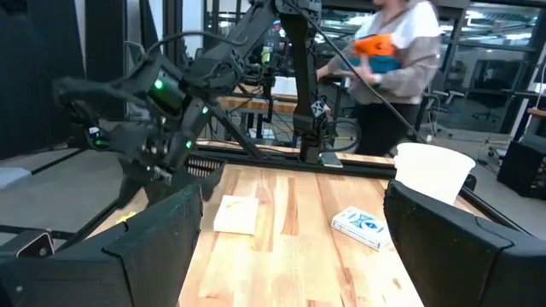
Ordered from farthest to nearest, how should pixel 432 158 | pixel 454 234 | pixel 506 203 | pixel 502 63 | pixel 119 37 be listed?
pixel 502 63 > pixel 119 37 > pixel 506 203 > pixel 432 158 > pixel 454 234

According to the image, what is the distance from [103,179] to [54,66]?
1426mm

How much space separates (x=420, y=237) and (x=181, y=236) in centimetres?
7.2

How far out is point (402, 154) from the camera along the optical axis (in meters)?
0.595

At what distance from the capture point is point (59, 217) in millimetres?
1821

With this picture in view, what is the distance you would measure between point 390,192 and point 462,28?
17.250 ft

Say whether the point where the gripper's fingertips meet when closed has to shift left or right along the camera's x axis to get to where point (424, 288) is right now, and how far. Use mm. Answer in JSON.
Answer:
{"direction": "right", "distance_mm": 35}

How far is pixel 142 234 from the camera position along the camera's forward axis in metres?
0.066

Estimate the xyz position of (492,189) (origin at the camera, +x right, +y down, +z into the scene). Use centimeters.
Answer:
(220.8, 39.2, 273.0)

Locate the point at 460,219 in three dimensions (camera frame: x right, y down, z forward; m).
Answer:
(0.050, 0.018, 0.072)

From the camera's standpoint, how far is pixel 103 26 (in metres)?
3.269

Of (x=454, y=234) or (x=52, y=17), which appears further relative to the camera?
(x=52, y=17)

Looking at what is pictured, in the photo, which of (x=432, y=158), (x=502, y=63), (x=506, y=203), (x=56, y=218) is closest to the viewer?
(x=432, y=158)

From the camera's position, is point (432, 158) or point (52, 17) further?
point (52, 17)

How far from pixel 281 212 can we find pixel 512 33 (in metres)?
5.317

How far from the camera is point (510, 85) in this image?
426.0 centimetres

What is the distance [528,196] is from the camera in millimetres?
2637

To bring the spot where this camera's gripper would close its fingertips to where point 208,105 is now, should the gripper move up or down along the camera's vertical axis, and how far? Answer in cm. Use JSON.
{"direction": "up", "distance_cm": 8.9}

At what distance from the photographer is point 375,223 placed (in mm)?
478

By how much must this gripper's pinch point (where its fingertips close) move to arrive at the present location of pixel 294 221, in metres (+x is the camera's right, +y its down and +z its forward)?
(0.032, 0.109, 0.392)

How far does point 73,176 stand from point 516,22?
5.905 metres

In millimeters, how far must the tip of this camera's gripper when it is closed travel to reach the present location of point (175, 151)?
328

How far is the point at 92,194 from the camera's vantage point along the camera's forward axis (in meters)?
2.122

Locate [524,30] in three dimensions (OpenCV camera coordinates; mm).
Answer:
(3692, -1753, 4003)

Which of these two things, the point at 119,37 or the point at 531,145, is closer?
the point at 531,145

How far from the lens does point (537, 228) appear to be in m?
2.080

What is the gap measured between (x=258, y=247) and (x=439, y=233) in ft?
1.234
